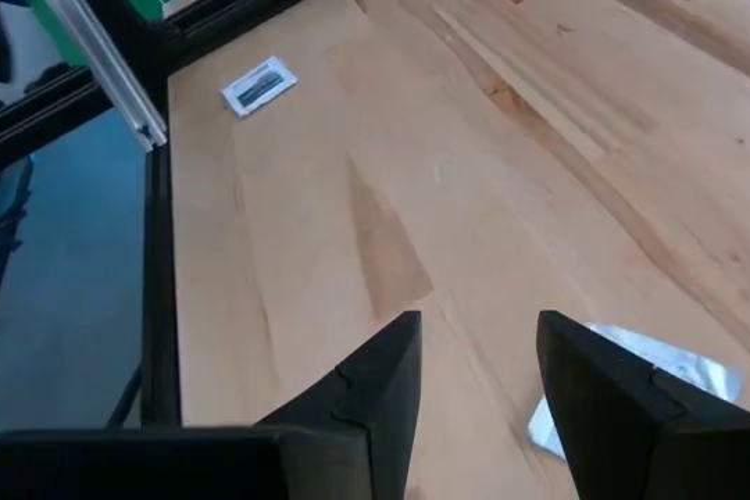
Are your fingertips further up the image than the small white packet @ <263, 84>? no
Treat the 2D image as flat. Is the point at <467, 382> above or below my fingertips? below
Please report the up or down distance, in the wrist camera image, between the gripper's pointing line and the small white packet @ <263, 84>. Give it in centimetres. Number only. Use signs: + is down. -5.5
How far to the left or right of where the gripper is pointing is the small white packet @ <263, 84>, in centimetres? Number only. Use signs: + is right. -15.0
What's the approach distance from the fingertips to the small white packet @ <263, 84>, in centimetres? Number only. 27.6
